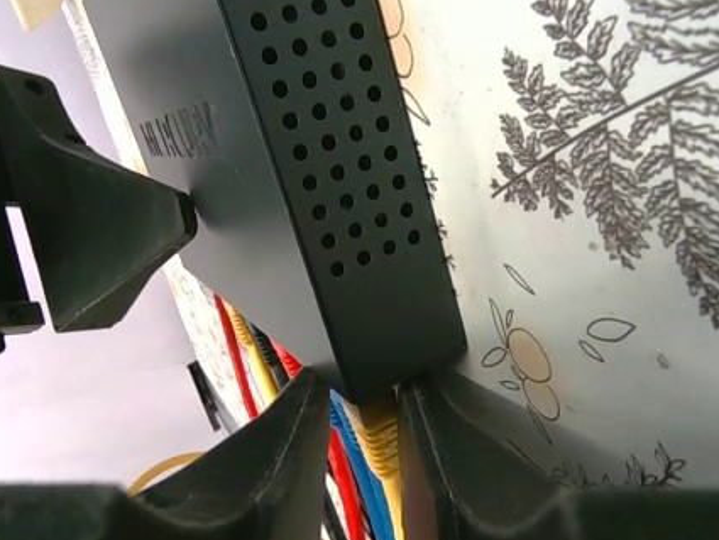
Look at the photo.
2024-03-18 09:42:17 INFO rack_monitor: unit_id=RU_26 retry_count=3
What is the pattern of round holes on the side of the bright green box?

The box with the round holes is black, not bright green, and its holes are in staggered rows.

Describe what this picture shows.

A dark gripper holds a cable at the end of a black metal box with round vent holes, on a pale surface printed with leaves and fruit, with several coloured cables nearby.

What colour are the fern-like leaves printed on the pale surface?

Dark grey or black

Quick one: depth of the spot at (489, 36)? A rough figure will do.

9 centimeters

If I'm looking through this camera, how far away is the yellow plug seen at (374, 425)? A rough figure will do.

13 centimeters

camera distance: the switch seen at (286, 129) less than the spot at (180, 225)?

yes

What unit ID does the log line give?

RU_26

